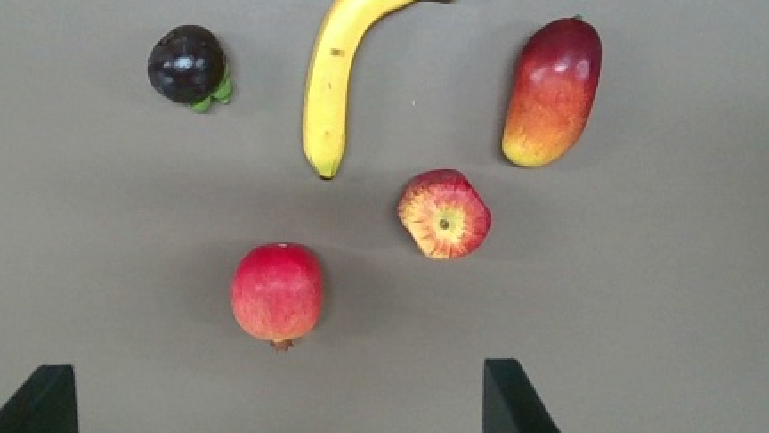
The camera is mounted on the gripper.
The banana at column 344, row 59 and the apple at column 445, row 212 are 14.2cm apart.
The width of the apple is 6.1cm.
